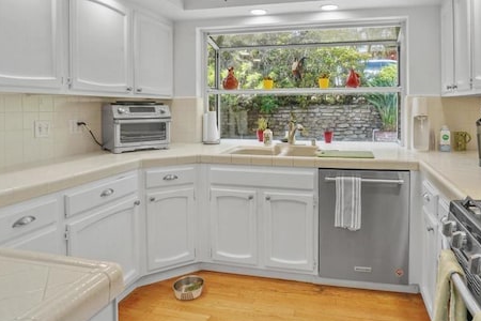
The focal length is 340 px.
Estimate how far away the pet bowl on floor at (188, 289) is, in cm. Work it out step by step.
Edge pixels: (172, 287), (203, 287)
Physical size ~ 21.1 cm
Apparent size = 203 - 172 = 31 px
Distance from the camera = focal length * physical size / apparent size = 340 * 21.1 / 31 = 231.4 cm
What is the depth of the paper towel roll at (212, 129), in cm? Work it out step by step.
Edge pixels: (211, 110), (211, 144)
Physical size ~ 31.1 cm
Apparent size = 144 - 110 = 34 px
Distance from the camera = focal length * physical size / apparent size = 340 * 31.1 / 34 = 311.0 cm
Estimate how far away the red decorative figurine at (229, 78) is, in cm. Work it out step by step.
Edge pixels: (230, 67), (230, 89)
Physical size ~ 22.0 cm
Apparent size = 89 - 67 = 22 px
Distance from the camera = focal length * physical size / apparent size = 340 * 22.0 / 22 = 340.0 cm
